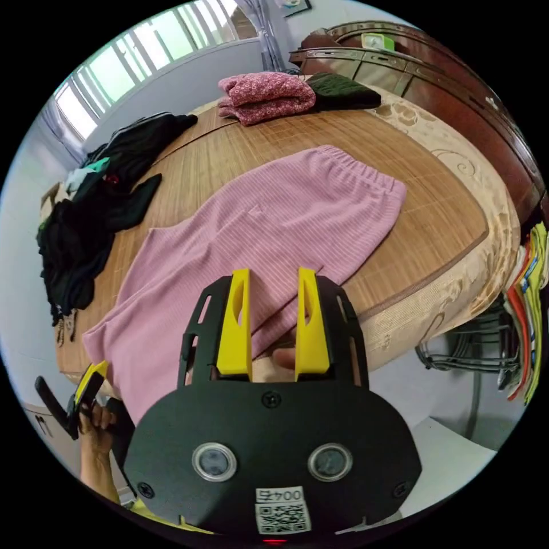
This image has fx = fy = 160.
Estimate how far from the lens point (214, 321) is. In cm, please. Looks like 7.7 cm.
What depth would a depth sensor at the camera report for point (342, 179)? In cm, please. It's about 18.8 cm away.
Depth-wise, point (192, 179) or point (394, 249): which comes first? Point (394, 249) is closer.
